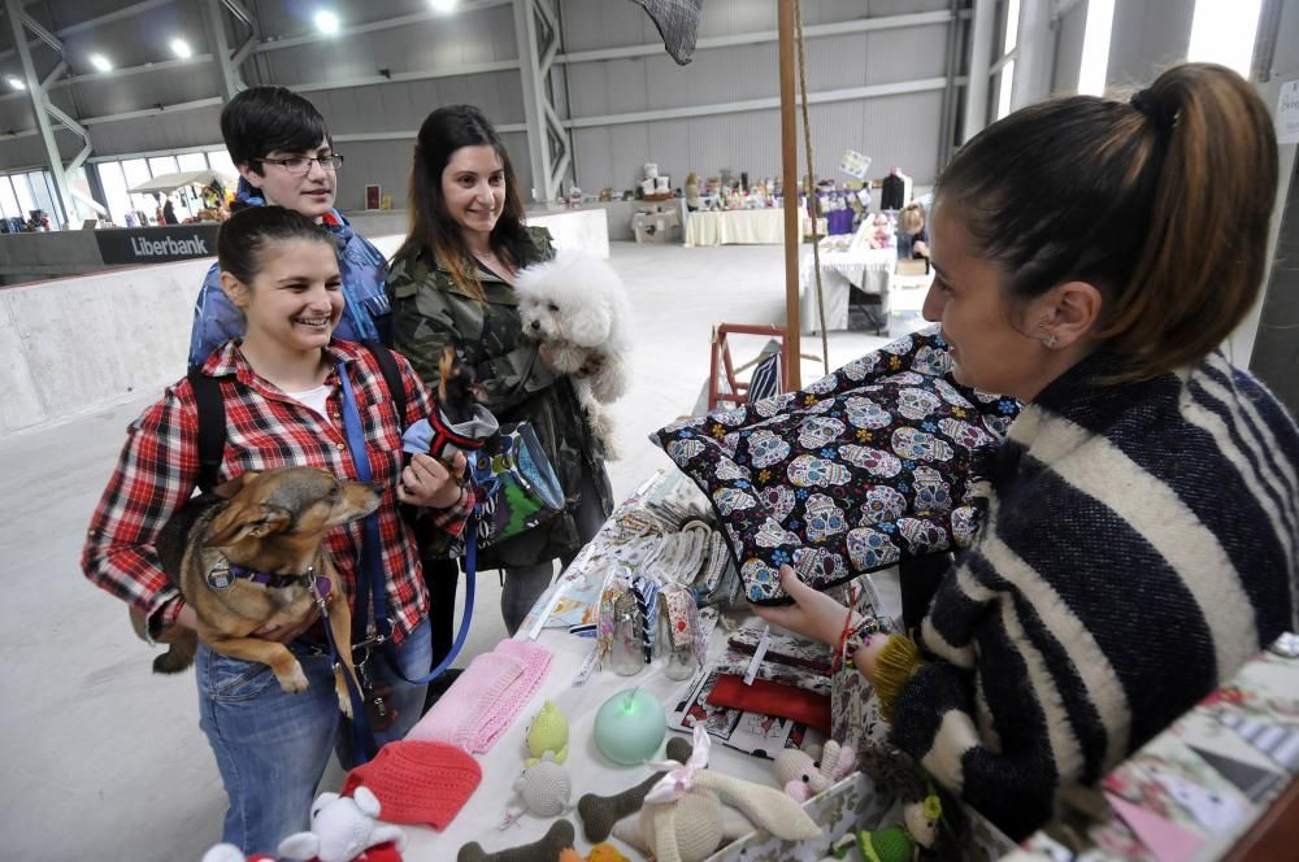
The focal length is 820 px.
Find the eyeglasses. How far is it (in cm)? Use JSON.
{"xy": [305, 162], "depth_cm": 149.0}
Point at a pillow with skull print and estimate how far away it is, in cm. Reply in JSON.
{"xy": [846, 466], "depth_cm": 130.1}
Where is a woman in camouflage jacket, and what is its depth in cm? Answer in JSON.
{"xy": [489, 327], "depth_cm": 160.4}
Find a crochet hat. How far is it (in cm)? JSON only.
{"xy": [418, 782], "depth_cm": 104.2}
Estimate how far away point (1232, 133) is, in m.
0.672
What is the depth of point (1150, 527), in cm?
67.6
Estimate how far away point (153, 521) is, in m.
1.130
